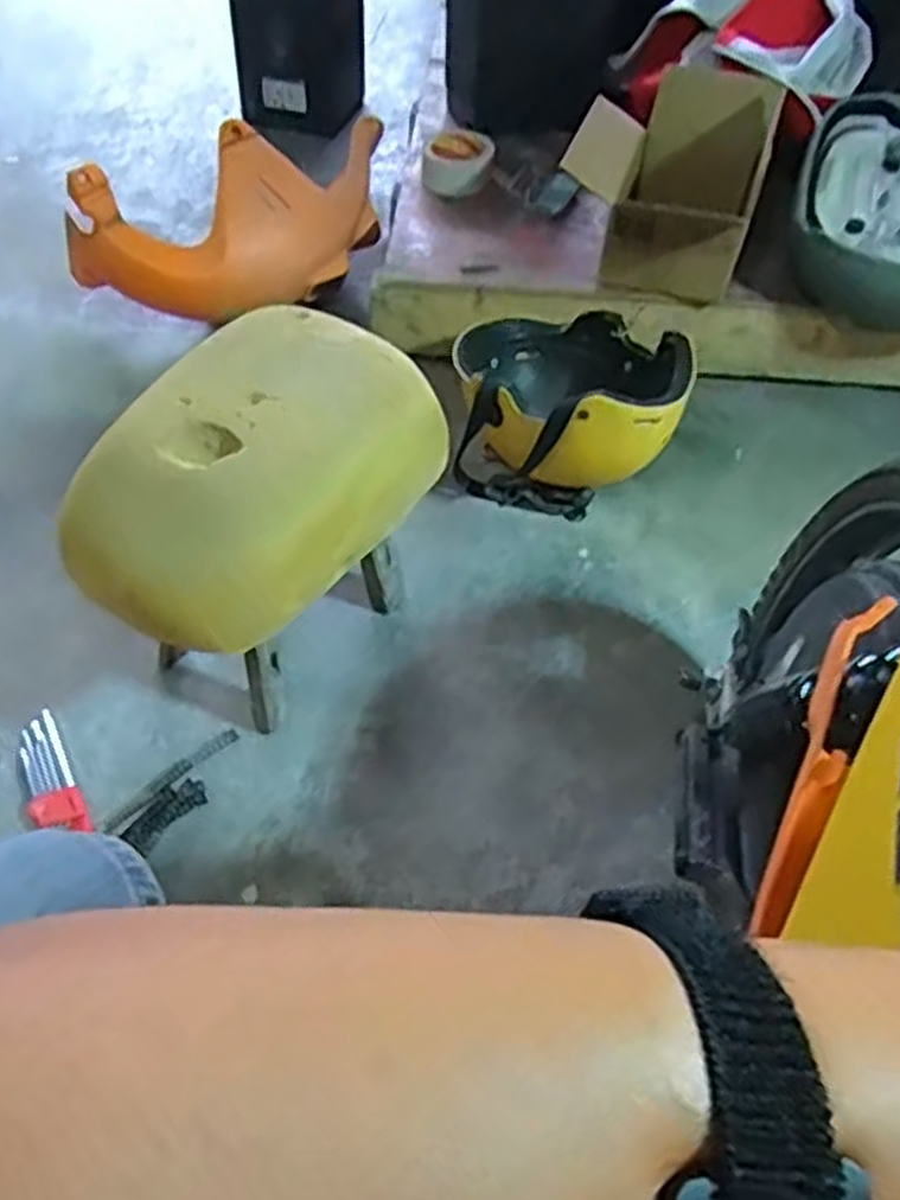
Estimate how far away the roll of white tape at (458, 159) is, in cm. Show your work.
Edges: (421, 163), (493, 163)
Real size ~ 9.9 cm
Size in pixels = 493 - 421 = 72 px
Focal length ~ 930 px
Depth = focal length * real size / size in pixels = 930 * 9.9 / 72 = 127.9 cm
